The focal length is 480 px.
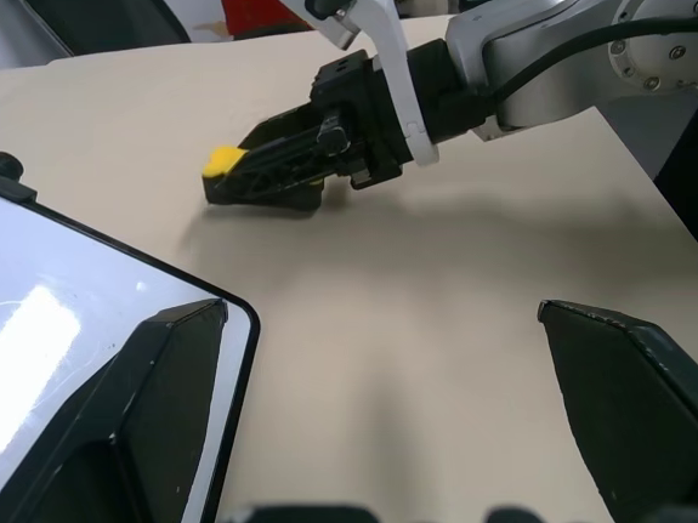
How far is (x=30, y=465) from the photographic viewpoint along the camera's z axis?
0.055 m

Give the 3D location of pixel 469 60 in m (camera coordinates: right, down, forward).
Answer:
(0.054, -0.091, 0.217)

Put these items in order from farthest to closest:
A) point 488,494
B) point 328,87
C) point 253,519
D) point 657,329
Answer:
point 328,87 → point 488,494 → point 657,329 → point 253,519

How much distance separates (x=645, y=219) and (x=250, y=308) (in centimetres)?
21.7

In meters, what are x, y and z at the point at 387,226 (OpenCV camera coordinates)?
(0.022, -0.020, 0.273)

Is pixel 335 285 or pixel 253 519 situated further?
pixel 335 285

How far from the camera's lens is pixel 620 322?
0.252 ft

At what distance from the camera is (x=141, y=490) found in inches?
2.40

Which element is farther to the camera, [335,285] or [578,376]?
[335,285]

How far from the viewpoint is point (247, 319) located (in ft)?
0.705

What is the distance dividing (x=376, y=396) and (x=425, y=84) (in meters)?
0.142

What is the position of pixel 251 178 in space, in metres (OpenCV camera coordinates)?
(-0.052, -0.044, 0.258)

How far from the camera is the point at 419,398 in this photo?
0.626ft

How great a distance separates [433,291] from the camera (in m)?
0.233

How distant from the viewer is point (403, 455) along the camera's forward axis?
17.4 cm

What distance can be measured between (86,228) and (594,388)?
0.192 metres

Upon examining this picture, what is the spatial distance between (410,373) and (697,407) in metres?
0.143

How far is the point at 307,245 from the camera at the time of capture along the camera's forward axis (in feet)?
0.871

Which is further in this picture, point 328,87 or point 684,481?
point 328,87

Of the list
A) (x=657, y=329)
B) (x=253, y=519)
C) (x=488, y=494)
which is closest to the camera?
(x=253, y=519)

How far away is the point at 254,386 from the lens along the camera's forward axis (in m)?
0.200

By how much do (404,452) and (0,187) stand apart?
0.609 ft

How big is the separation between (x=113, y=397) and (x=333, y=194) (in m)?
0.249
